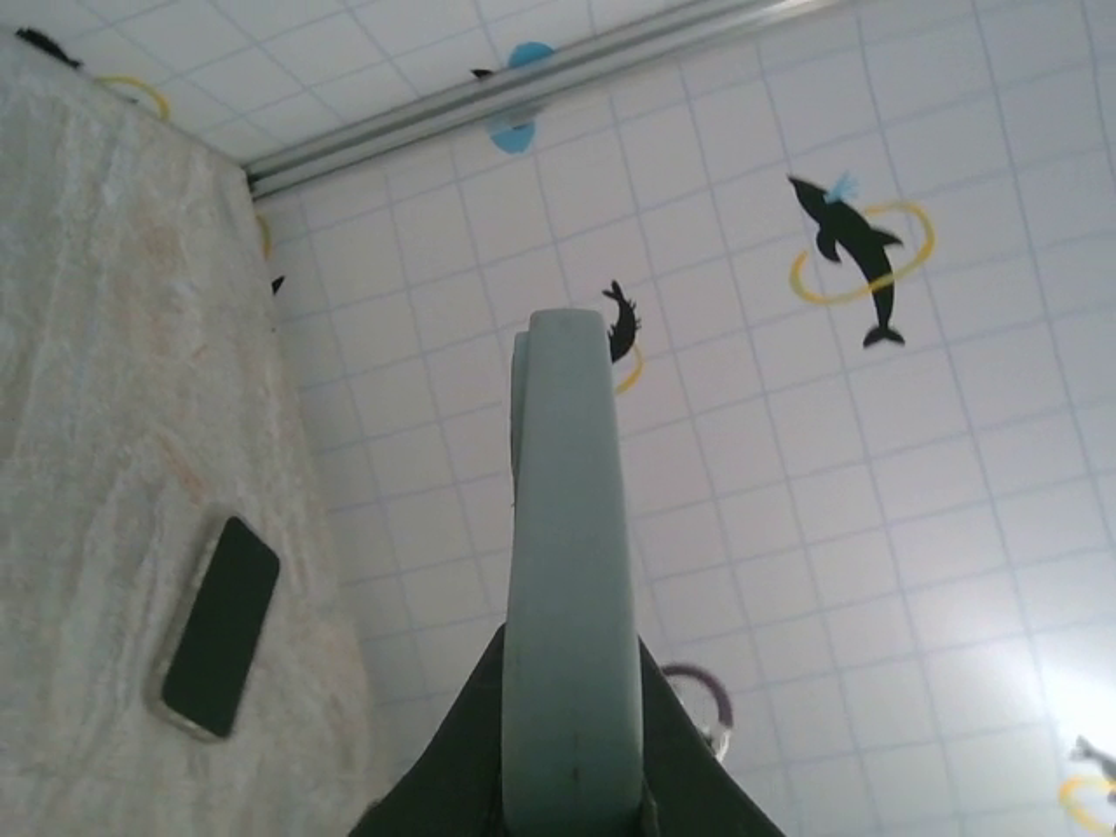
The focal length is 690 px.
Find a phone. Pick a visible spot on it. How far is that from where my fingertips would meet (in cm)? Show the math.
Where the fingertips would meet: at (565, 657), depth ≈ 9.6 cm
Phone: at (203, 675), depth ≈ 44.2 cm
Forward = object depth - fingertip depth = 44.2 - 9.6 = 34.6 cm
Right of the fingertips ≈ -23.2 cm
Down from the fingertips ≈ 13.3 cm
Total distance = √(forward² + right² + down²) = √(34.6² + (-23.2)² + 13.3²) = 43.7 cm
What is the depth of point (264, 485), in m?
0.580
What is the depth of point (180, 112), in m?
0.603
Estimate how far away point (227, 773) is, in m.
0.455
